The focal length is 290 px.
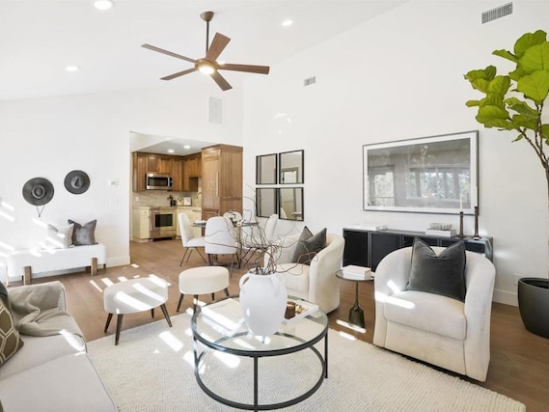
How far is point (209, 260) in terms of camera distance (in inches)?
204

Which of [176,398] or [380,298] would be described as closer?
[176,398]

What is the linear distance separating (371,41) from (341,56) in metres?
0.54

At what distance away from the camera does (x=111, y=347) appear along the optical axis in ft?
7.85

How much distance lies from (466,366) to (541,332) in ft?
4.19

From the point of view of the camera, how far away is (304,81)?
217 inches

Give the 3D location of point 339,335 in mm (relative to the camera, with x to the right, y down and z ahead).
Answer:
(572, 1152, 2642)

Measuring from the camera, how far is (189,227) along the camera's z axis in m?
5.25

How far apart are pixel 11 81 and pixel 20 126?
3.53ft

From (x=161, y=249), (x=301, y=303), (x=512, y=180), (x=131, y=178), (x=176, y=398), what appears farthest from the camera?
(x=131, y=178)

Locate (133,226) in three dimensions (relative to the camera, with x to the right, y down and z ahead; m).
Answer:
(-4.00, 0.57, 8.19)

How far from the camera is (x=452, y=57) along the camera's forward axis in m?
3.78

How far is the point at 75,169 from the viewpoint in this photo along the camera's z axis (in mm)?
4680

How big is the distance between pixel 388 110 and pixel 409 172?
0.98 m

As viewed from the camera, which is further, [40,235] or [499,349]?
[40,235]

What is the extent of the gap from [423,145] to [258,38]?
9.37 ft

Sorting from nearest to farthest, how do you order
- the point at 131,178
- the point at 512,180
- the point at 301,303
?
the point at 301,303 < the point at 512,180 < the point at 131,178

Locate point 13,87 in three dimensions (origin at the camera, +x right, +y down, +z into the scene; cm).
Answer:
(-332, -150, 361)

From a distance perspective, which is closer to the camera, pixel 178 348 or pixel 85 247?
pixel 178 348

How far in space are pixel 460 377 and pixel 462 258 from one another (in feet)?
2.77

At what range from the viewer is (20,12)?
2.17 m

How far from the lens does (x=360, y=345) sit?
246 cm

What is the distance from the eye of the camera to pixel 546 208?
10.5 ft
